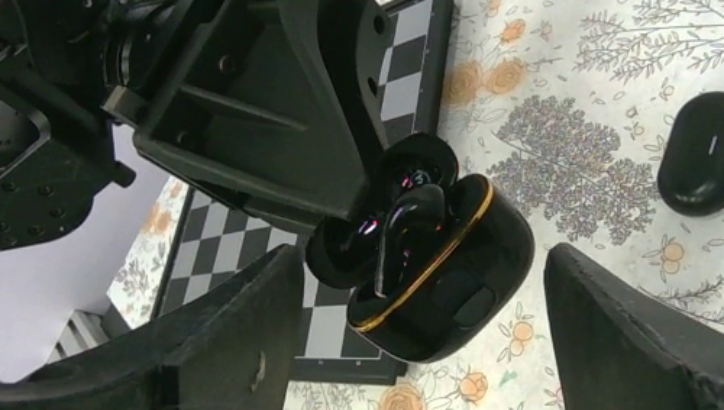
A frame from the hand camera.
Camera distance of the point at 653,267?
31.3 cm
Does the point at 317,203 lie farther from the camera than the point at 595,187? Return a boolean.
false
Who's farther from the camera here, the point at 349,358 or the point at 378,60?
the point at 349,358
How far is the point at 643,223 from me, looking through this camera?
32.5 cm
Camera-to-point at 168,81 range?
21.5 cm
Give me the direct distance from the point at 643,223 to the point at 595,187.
3.8 cm
